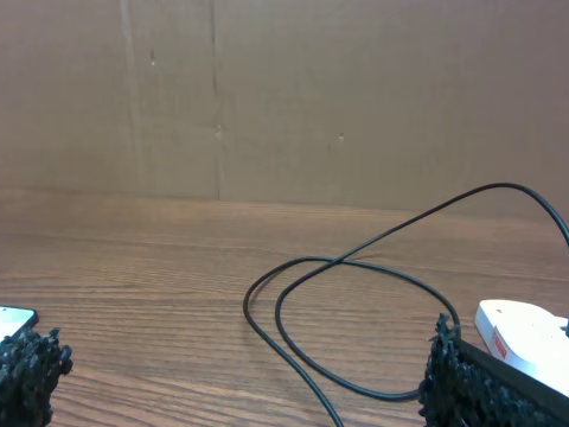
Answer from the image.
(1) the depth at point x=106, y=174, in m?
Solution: Around 0.657m.
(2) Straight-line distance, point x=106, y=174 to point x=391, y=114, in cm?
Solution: Around 48.5cm.
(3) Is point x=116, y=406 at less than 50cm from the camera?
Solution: Yes.
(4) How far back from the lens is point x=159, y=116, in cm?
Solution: Around 60.8cm.
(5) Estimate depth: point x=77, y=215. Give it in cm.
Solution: Around 58.6cm.
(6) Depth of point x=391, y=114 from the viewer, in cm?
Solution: Around 57.7cm.
